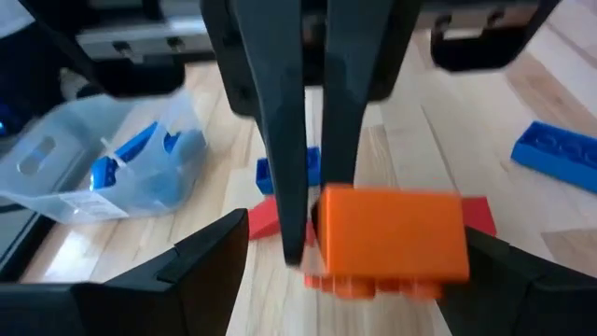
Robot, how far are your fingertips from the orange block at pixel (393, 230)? around 4.4 centimetres
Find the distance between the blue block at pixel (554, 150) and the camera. around 23.0 centimetres
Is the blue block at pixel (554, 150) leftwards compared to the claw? no
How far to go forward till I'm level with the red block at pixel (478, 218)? around 8.3 centimetres
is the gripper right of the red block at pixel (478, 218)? no
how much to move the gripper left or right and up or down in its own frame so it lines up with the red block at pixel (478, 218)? right by 10.9 centimetres; down by 4.4 centimetres
